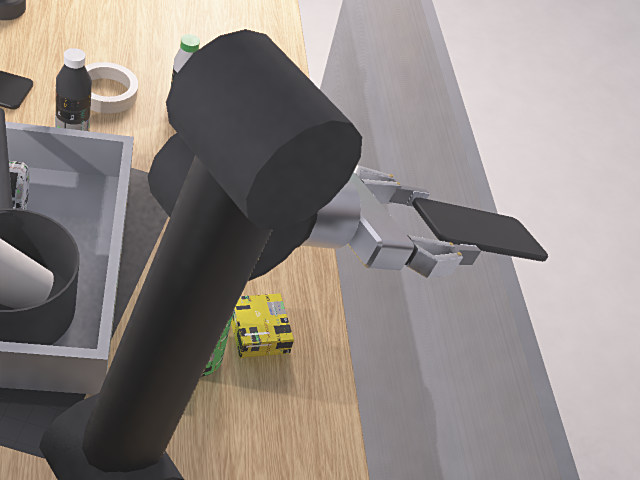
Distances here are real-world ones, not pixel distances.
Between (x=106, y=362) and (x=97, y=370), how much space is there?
0.066 ft

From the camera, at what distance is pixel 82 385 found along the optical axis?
120.6 centimetres

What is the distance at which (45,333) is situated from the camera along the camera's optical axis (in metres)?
1.225

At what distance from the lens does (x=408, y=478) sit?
146.3 centimetres

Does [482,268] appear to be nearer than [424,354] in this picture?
Yes

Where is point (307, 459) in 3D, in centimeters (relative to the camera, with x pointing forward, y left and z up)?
(122.1, 1.5, -27.2)

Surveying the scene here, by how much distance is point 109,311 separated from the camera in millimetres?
1219

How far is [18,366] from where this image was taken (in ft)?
3.843

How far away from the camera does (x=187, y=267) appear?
76.1cm

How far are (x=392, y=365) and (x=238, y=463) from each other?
0.442 meters

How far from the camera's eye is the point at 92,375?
3.911 ft

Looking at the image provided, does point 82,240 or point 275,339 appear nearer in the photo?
point 275,339

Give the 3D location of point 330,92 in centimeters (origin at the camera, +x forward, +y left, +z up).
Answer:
(214.9, -2.3, 32.1)

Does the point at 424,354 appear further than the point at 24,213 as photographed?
Yes

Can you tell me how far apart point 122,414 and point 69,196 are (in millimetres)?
639

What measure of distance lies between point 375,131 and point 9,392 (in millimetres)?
834

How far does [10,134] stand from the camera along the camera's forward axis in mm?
1410
